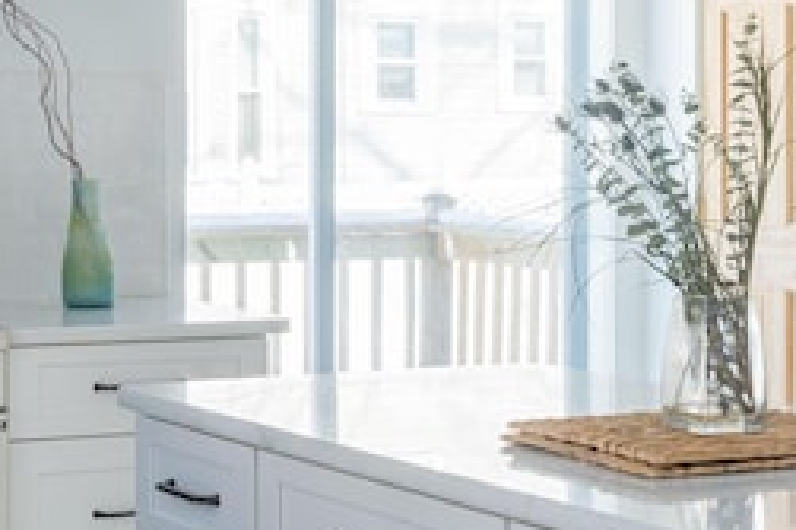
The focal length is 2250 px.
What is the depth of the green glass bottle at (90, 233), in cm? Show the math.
Edges: (88, 176), (87, 311)
Actual size ≈ 28.2 cm
Size in pixels = √((88 − 87)² + (311 − 176)²) = 135 px
Distance = focal length × actual size ÷ size in pixels = 2250 × 28.2 ÷ 135 = 470.0 cm
